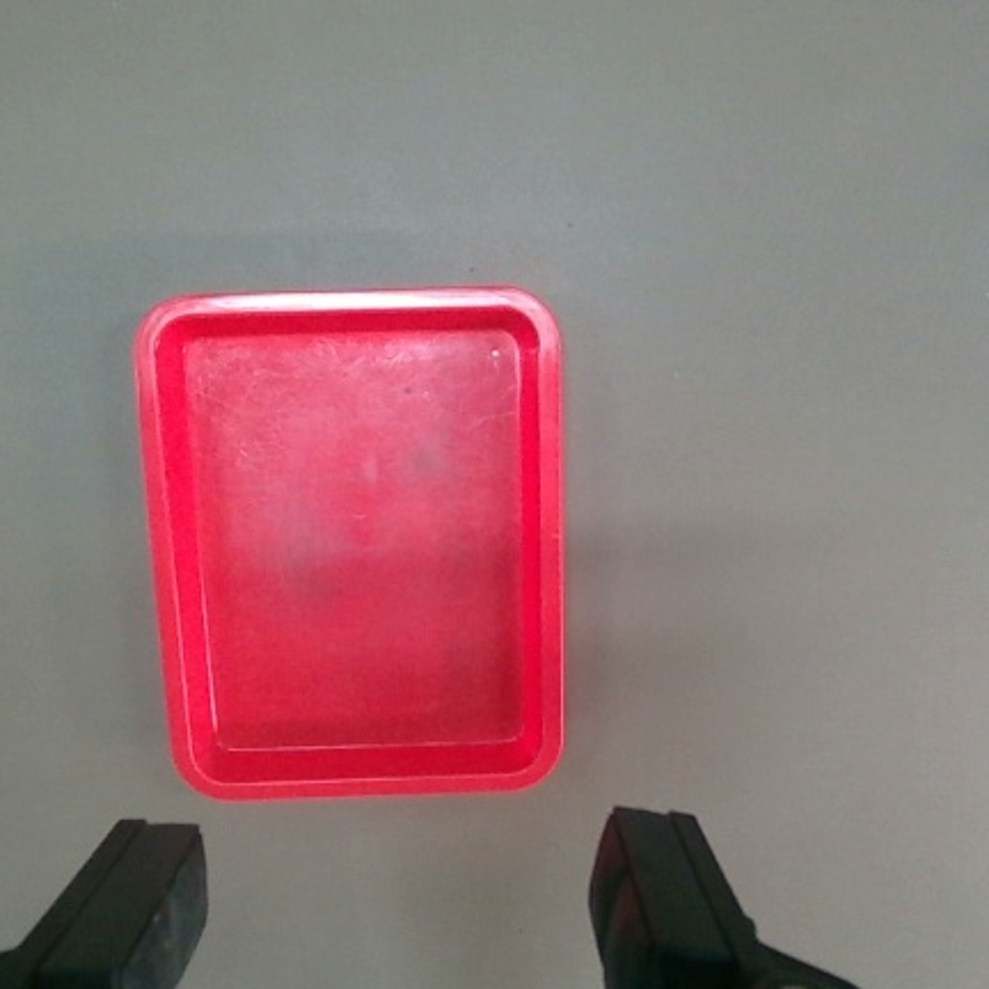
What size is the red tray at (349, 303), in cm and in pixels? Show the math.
Real size ≈ 33.2 cm
Opposite edges: (347, 294), (360, 795)
Size in pixels = √((360 − 347)² + (795 − 294)²) = 501 px
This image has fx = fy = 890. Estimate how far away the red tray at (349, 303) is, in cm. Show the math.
Distance from the camera = focal length × real size ÷ size in pixels = 890 × 33.2 ÷ 501 = 59.0 cm
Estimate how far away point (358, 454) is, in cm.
58.8
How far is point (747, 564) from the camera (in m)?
0.610
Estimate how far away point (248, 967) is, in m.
0.661
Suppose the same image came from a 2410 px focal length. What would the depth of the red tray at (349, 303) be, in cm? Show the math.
Distance from the camera = focal length × real size ÷ size in pixels = 2410 × 33.2 ÷ 501 = 159.7 cm
